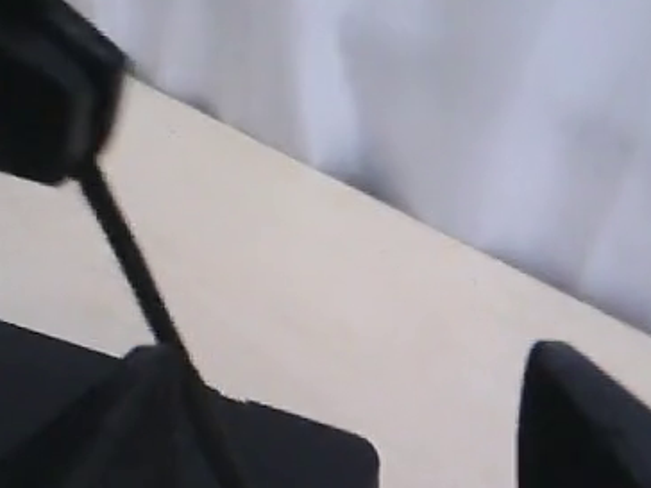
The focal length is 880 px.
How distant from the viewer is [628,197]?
20.76 inches

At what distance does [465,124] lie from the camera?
0.566m

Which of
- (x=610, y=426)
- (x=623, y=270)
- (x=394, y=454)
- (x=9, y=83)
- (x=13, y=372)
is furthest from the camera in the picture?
(x=623, y=270)

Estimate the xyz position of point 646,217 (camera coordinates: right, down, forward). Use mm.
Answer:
(191, -16, 527)

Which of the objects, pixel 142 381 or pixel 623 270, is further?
pixel 623 270

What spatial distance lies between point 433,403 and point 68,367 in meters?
0.203

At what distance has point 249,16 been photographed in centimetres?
62.0

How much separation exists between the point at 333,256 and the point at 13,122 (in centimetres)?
45.6

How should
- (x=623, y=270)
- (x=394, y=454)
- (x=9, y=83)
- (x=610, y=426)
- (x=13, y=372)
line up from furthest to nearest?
(x=623, y=270) > (x=394, y=454) > (x=13, y=372) > (x=9, y=83) > (x=610, y=426)

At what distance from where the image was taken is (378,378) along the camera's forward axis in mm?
494

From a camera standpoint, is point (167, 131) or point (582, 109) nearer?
point (582, 109)

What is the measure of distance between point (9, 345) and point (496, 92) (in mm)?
320

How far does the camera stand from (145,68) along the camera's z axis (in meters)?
0.705

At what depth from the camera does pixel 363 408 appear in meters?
0.474

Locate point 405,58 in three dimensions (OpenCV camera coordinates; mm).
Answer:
(52, -120, 565)

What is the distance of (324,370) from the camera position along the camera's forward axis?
49.1 cm

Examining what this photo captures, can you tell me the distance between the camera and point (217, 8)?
0.633 metres

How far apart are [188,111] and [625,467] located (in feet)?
2.050

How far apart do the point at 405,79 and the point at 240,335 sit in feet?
0.664

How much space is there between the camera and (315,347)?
1.653ft

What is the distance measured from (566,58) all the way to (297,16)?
7.44 inches

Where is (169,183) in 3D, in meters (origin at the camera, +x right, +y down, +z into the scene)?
(-0.107, -0.042, 0.603)
